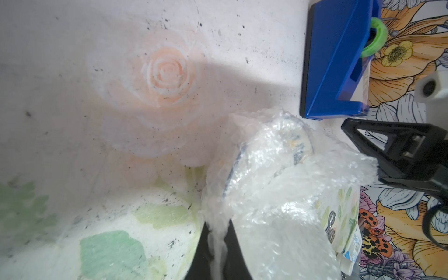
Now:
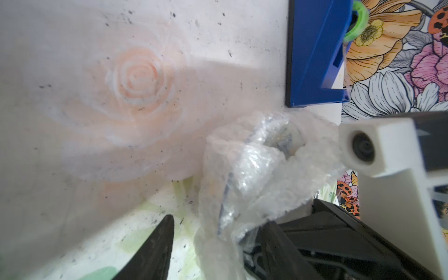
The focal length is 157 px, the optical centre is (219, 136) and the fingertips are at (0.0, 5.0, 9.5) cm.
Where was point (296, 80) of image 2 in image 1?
[312, 90]
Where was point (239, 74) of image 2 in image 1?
[254, 80]
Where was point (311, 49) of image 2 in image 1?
[328, 61]
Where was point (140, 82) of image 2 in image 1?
[167, 76]
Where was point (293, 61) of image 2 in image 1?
[309, 73]
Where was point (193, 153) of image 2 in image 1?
[206, 144]
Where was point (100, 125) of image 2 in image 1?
[133, 106]
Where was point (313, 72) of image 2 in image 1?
[329, 83]
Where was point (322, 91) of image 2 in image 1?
[339, 102]
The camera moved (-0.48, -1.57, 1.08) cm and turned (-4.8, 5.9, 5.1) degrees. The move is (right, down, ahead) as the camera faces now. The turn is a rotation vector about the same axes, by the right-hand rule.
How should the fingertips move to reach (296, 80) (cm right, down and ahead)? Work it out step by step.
Match in image 1: (312, 90)
Lens distortion: small
Without the rotation = (312, 90) rotated by (4.8, -5.9, -5.1) degrees = (289, 71)
Shift in y = 71 - 80 = -9 px, too small to triangulate
Depth ≈ 20.9 cm
Right of the camera ≈ 10.2 cm
Down from the camera ≈ -7.0 cm
From the fingertips = (right, down, depth) - fingertips = (10.2, -7.0, 20.9) - (0.0, 5.0, 9.5) = (10.2, -12.0, 11.4) cm
Between the fingers? no
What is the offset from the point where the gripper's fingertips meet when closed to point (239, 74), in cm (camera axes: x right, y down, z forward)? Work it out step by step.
Match in image 1: (254, 80)
Lens distortion: small
Without the rotation = (254, 80) rotated by (4.8, -5.9, -5.1) degrees = (233, 63)
Shift in y = 63 - 74 = -11 px
Pixels from centre = 63 - 136 = -73 px
Depth = (focal length · move down - pixels from centre · move ahead) / shift = (157 · (-1.57) - (-73) · 1.08) / (-11) = (-246.49 - (-78.84)) / (-11) = -167.65 / (-11) = 15.2 cm
Right of the camera ≈ 1.9 cm
Down from the camera ≈ -5.6 cm
From the fingertips = (right, down, depth) - fingertips = (1.9, -5.6, 15.2) - (0.0, 5.0, 9.5) = (1.9, -10.6, 5.7) cm
Between the fingers? no
